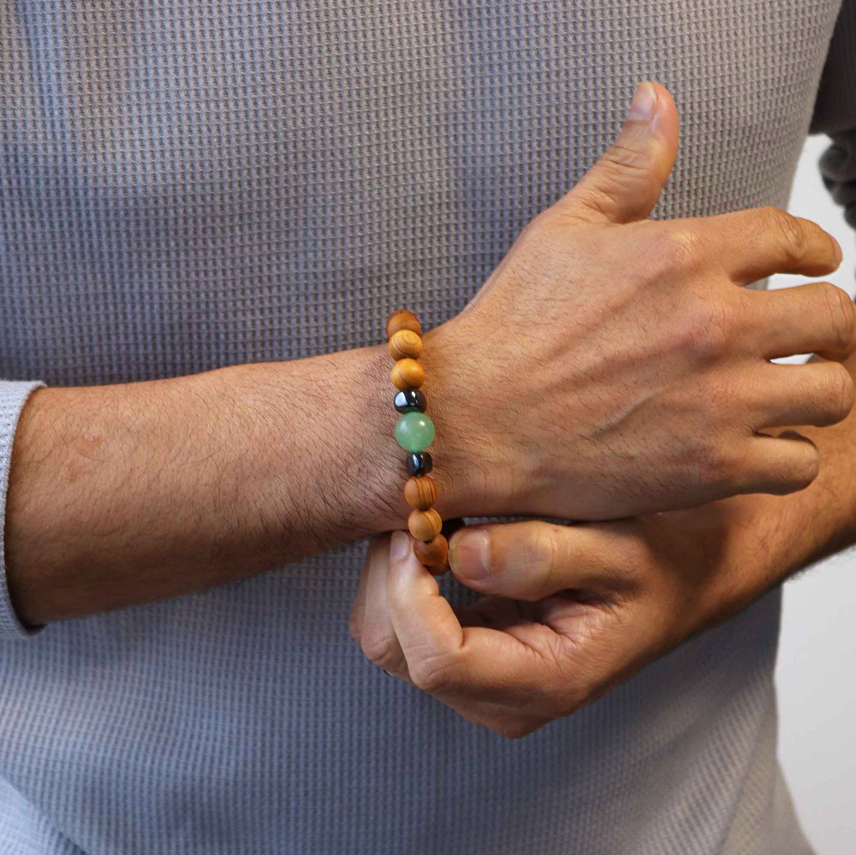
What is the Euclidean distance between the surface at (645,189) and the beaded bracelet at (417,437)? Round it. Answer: 10 cm
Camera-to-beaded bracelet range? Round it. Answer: 38 cm
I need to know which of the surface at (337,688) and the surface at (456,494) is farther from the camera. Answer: The surface at (337,688)
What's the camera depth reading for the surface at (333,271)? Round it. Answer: 44 cm
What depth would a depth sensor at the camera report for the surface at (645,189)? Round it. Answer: 39 cm
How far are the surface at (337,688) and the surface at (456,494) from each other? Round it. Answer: 11 cm
